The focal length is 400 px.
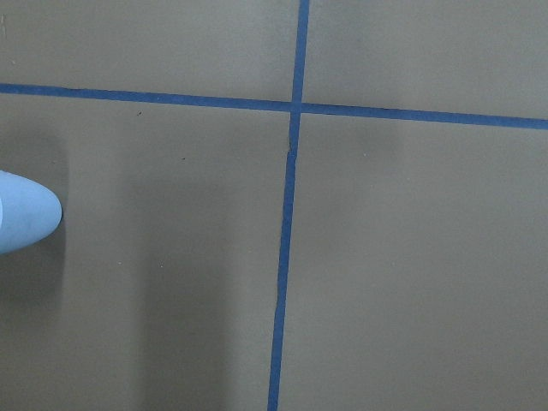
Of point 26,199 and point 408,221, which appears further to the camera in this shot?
point 408,221

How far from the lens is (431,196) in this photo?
0.40 meters

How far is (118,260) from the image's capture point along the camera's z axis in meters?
0.41

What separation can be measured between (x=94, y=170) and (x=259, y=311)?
0.725 feet

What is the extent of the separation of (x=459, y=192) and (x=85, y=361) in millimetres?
417

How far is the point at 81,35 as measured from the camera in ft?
1.34

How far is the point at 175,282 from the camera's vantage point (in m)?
0.40

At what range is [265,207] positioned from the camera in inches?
15.83

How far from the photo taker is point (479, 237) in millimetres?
397

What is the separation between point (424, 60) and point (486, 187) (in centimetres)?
14.2

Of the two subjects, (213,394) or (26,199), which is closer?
(26,199)

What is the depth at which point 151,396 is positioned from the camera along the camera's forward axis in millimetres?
402

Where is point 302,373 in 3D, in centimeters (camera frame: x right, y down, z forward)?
(2.8, 17.1, 39.9)

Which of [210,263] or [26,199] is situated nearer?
[26,199]

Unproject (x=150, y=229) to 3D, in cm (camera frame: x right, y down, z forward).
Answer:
(-12.7, 2.6, 40.4)

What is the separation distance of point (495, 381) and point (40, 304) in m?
0.47

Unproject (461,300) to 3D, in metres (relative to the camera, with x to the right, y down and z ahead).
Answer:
(0.186, 0.096, 0.396)

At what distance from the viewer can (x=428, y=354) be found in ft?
1.30

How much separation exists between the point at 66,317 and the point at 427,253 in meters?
0.37

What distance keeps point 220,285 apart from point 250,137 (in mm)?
154

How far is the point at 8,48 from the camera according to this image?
1.345 ft
